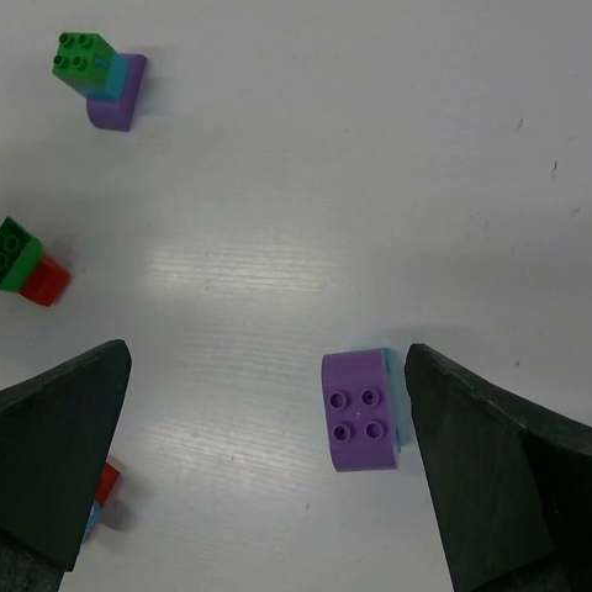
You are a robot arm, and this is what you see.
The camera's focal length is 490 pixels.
Suppose the gripper picks items starting from the bottom of the frame and working up. Which of the purple brick at (359, 385) or the green brick at (10, 255) does it pick second? -> The green brick.
Which would a lidar pulse from the camera bounce back from later: the purple brick at (359, 385) or the green brick at (10, 255)? -> The green brick.
If the image were flipped so that up becomes down, which side of the purple brick at (359, 385) would the green brick at (10, 255) be on, left or right? -> Left.
If you slide a sheet of paper up over the printed photo from its bottom edge, which of the green brick at (10, 255) or the purple brick at (359, 385) gets hidden first? -> The purple brick.
Would pushing the green brick at (10, 255) toward the purple brick at (359, 385) send it rightward in this image? -> Yes.
